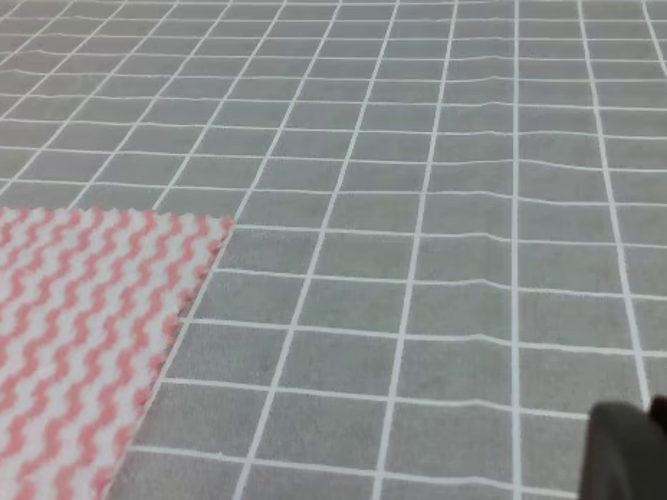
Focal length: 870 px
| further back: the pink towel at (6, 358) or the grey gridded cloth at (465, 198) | The grey gridded cloth. |
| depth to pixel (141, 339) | 37.5 centimetres. |
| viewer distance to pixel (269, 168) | 50.1 centimetres. |
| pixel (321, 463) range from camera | 31.0 centimetres. |
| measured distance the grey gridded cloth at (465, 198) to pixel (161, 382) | 19.4 centimetres. |
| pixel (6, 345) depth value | 37.6 centimetres. |
